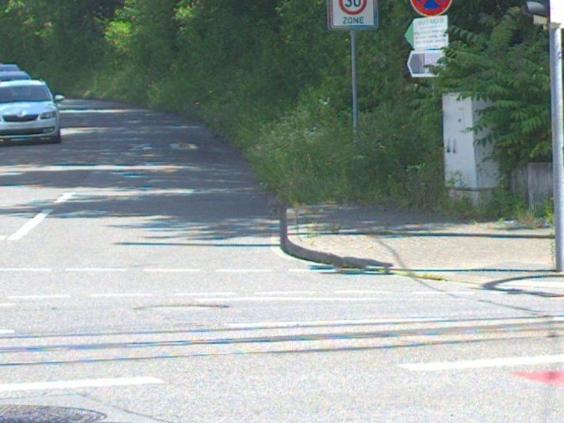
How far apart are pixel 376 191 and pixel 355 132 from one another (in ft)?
20.0

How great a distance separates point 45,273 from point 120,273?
71cm

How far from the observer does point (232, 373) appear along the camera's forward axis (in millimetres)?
16093

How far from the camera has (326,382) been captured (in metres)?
15.6

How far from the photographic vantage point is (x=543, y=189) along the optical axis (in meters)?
32.3

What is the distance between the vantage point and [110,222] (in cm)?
3546

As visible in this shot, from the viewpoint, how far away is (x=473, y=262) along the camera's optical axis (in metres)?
28.2

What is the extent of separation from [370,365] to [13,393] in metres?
2.12

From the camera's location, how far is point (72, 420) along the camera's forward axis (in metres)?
14.2

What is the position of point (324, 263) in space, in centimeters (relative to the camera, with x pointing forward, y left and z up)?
(2883, -43, -51)

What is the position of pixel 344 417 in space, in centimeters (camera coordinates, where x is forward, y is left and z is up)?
(1417, -31, -100)

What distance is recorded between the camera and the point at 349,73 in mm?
55200

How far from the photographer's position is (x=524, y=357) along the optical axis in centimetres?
1666

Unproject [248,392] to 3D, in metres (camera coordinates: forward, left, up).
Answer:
(15.26, 0.18, -0.94)

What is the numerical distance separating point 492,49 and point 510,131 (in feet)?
5.57

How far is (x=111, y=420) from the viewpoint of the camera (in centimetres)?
1429
